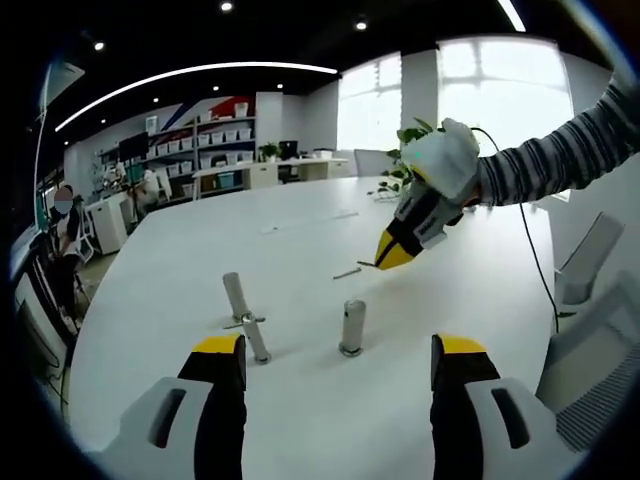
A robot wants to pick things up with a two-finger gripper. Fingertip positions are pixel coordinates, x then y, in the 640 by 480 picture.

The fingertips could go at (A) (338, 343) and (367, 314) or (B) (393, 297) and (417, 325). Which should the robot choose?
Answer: A

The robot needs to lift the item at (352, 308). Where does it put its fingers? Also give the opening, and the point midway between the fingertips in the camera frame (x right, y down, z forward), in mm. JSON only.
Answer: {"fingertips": [[331, 327], [374, 331]], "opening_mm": 41, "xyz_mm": [20, 82, 193]}

